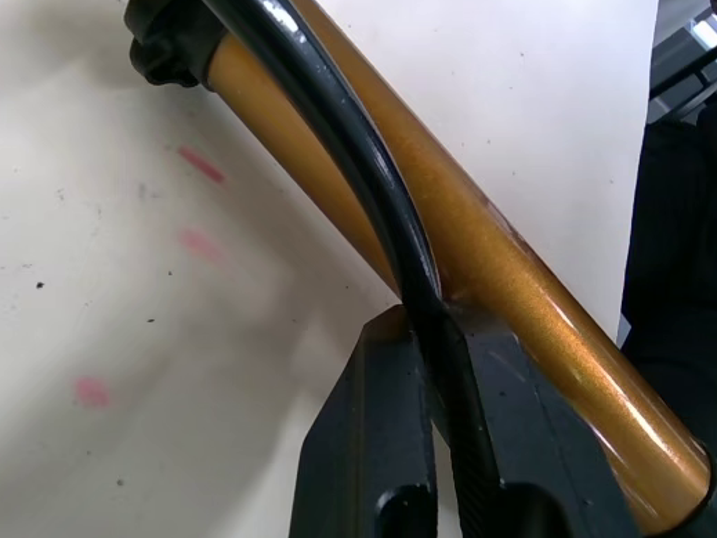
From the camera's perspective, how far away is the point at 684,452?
4.21 inches

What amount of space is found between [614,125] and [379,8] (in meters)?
0.120

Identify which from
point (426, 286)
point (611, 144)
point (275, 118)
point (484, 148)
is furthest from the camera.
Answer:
point (611, 144)

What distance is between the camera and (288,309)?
120 millimetres

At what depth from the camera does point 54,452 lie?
0.290 ft

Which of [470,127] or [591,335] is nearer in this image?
[591,335]

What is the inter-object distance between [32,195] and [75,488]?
0.054 m

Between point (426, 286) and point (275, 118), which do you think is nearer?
point (426, 286)

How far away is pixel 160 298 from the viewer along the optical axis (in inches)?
4.22

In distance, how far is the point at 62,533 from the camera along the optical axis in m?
0.085

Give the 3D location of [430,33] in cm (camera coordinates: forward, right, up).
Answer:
(18.4, 2.5, 8.1)

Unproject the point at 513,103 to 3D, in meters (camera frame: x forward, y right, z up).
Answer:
(0.195, 0.056, 0.060)

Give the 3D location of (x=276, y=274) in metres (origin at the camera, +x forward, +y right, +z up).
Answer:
(0.122, -0.018, -0.001)

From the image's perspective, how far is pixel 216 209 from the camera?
4.78 inches

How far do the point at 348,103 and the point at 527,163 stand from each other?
5.00 inches

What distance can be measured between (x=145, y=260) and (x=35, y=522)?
0.048m

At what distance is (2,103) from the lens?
4.21 inches

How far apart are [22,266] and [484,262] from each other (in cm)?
8.3

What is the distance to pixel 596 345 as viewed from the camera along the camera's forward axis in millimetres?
106

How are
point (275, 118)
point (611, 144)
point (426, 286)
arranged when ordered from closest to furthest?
point (426, 286) → point (275, 118) → point (611, 144)

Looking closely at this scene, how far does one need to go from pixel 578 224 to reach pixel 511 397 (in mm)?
136

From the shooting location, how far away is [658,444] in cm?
10.5

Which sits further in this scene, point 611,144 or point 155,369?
point 611,144
